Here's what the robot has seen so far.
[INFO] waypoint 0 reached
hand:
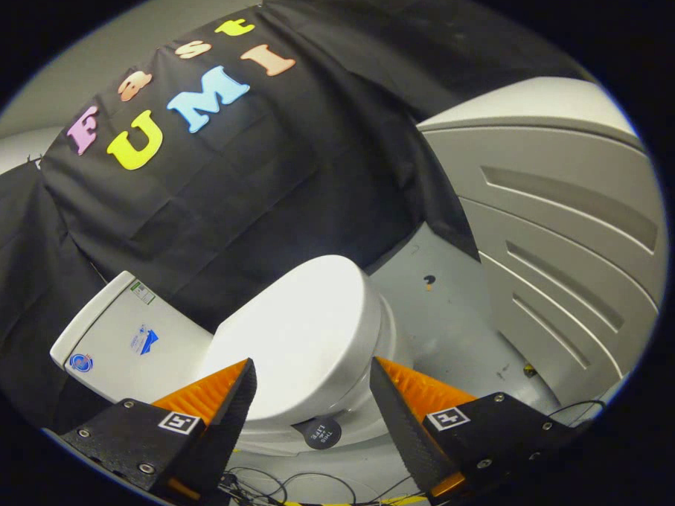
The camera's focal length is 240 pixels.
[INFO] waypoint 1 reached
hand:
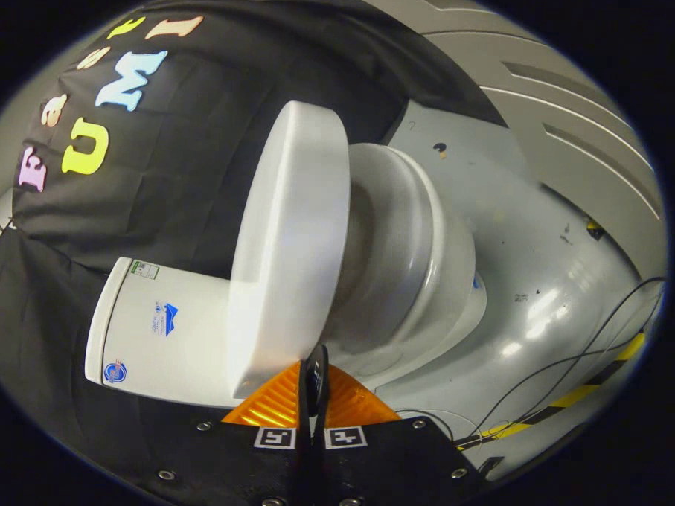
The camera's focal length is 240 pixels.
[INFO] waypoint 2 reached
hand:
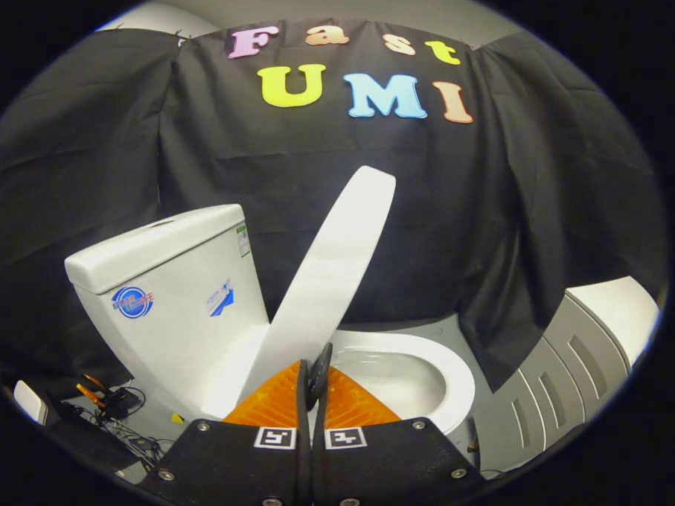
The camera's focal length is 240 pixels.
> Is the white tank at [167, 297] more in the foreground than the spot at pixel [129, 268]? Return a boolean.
False
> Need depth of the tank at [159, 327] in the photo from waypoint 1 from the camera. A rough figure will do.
Somewhere near 342 mm.
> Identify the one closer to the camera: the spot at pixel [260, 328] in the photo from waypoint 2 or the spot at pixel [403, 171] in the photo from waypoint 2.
Should be the spot at pixel [260, 328] in the photo from waypoint 2.
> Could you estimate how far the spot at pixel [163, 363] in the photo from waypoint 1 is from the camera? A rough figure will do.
I'd say 295 mm.
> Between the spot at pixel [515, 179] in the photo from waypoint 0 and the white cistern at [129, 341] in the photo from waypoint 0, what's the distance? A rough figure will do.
Around 642 mm.
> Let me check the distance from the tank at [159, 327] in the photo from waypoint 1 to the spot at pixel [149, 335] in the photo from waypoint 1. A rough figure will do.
Close to 31 mm.
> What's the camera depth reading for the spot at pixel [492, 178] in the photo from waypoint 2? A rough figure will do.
It's about 929 mm away.
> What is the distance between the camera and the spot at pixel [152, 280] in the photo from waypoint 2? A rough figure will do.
The depth is 210 mm.
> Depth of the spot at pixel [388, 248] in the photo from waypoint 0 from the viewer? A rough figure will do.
I'd say 1122 mm.
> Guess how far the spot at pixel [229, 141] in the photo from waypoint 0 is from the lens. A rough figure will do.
Estimated at 850 mm.
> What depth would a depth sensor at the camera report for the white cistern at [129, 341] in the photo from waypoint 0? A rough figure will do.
Maybe 316 mm.
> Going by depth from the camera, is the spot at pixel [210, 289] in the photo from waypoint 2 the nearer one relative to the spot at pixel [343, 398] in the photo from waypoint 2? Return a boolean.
False
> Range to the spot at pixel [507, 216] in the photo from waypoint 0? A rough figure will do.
About 217 mm from the camera.
